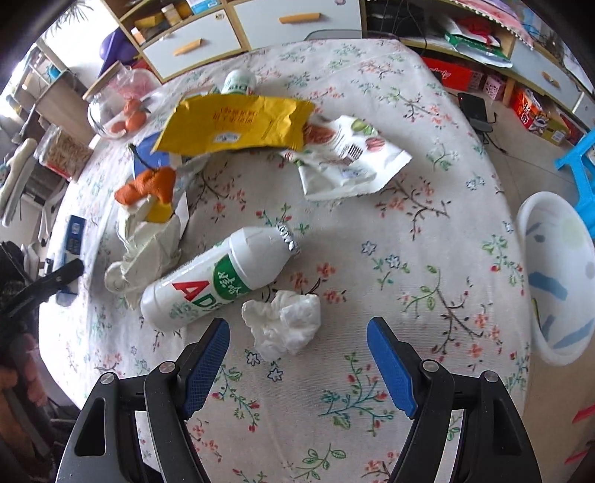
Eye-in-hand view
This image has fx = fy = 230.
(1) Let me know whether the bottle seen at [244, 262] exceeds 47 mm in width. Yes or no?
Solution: No
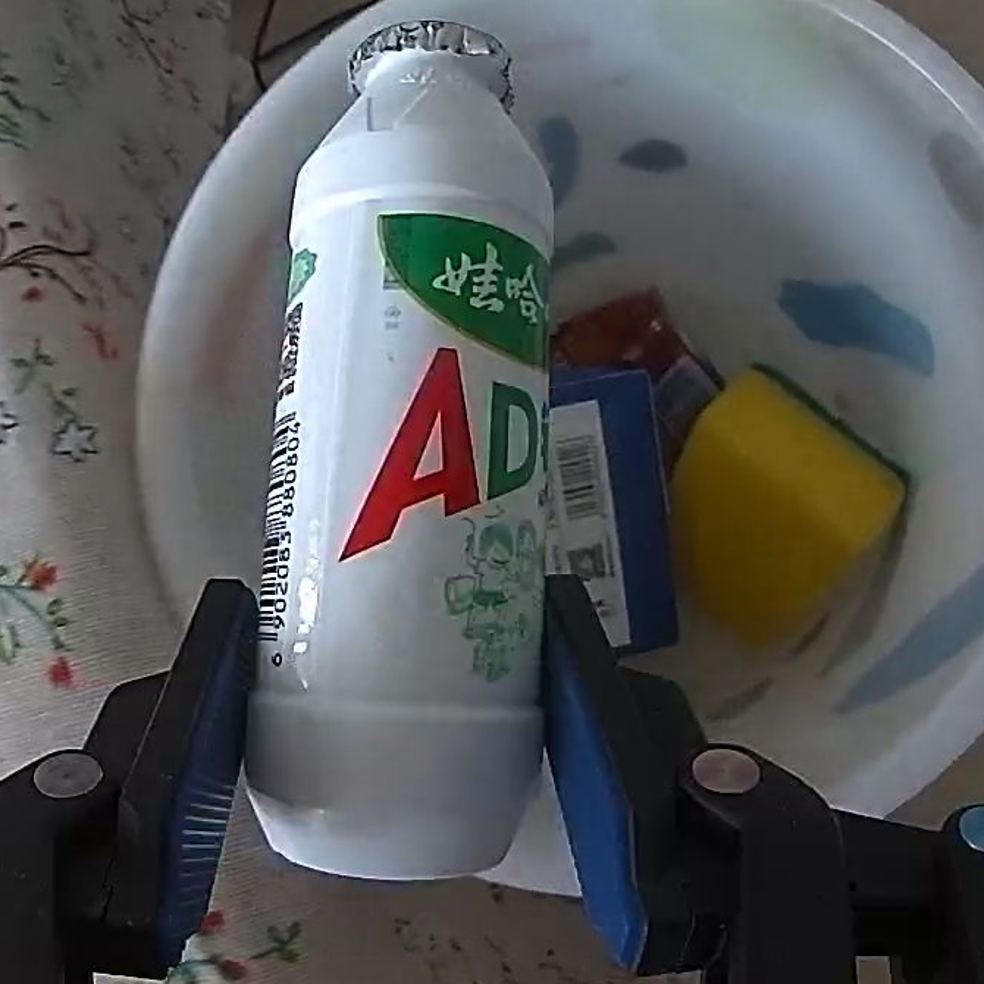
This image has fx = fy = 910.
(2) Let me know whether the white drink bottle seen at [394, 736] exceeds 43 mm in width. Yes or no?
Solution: No
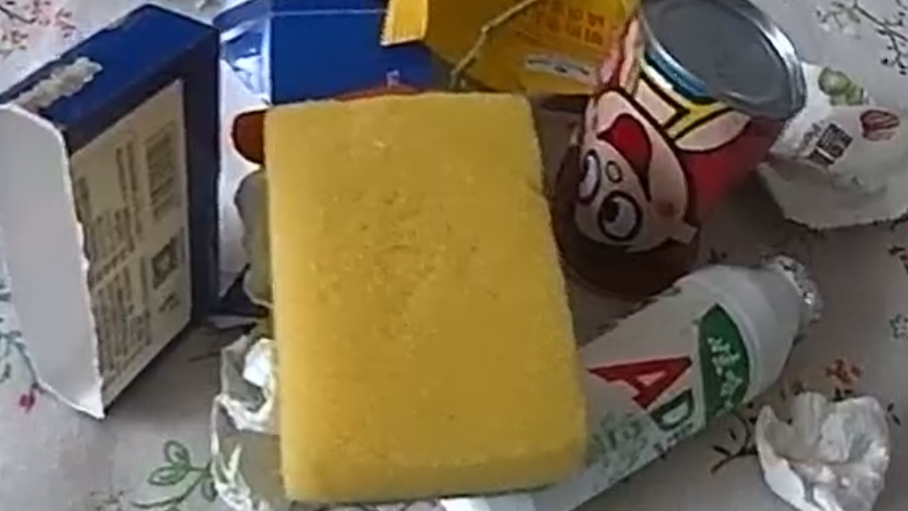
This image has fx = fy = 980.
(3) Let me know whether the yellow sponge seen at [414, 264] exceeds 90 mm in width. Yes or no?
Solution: No
